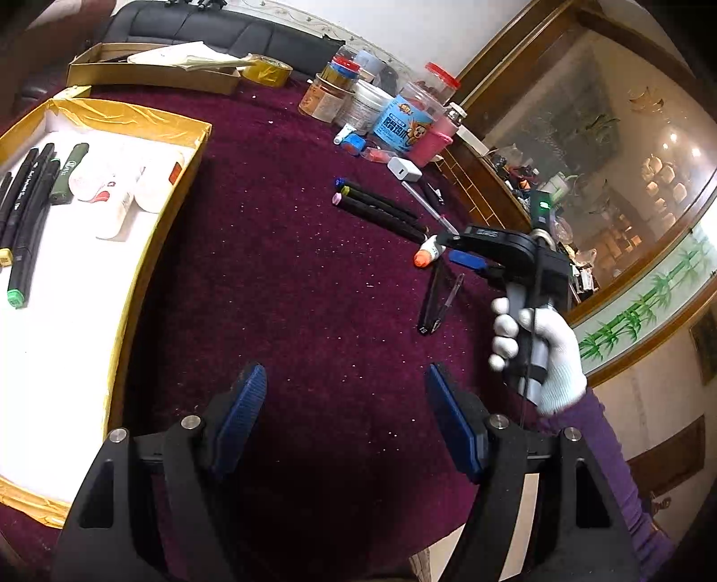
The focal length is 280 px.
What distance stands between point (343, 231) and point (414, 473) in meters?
0.249

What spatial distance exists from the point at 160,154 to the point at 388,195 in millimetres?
339

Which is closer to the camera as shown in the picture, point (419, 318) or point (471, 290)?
point (419, 318)

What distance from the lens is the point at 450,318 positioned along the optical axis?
1.069 feet

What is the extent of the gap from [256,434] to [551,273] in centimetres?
26.7

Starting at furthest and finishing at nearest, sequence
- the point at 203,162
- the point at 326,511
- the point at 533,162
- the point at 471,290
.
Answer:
the point at 533,162
the point at 471,290
the point at 203,162
the point at 326,511

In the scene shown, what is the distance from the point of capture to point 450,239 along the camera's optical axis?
31.8cm

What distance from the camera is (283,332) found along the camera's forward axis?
0.194m

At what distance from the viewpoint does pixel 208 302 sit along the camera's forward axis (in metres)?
0.172

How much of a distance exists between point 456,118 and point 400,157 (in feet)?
0.572

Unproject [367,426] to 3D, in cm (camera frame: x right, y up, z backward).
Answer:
(1.6, -9.7, -18.8)

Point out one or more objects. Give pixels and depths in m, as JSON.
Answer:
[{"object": "white knit glove", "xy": [564, 373], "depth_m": 0.189}, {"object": "shallow tray", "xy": [148, 251], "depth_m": 0.123}, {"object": "worktop", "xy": [291, 287], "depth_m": 0.220}]

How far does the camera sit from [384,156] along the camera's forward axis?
1.594ft

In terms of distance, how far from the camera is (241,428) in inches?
3.20

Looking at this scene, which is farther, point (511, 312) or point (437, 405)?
point (511, 312)

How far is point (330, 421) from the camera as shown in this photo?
17.6cm

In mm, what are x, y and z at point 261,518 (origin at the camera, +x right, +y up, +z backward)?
(-49, -128, -115)

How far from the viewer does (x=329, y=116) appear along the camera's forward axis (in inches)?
17.43
